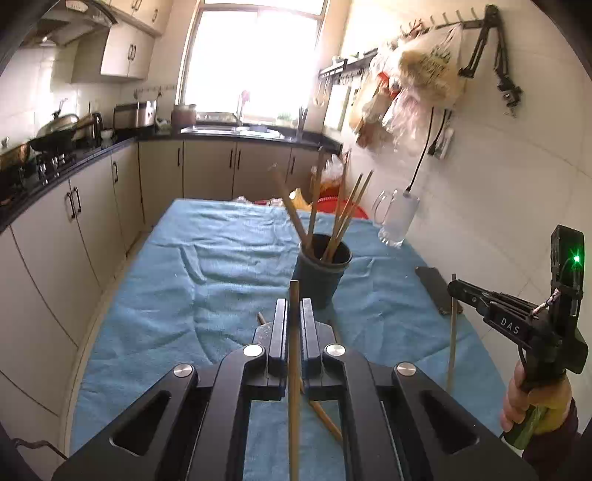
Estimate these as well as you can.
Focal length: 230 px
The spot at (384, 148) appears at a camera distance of 96.7 cm.
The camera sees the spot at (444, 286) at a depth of 47.7 cm.
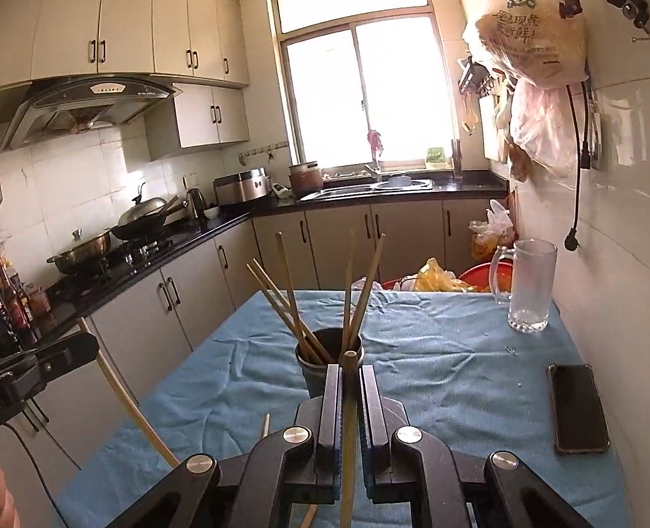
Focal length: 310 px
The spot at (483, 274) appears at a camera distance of 96.0 cm.
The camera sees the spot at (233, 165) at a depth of 232.7 cm.
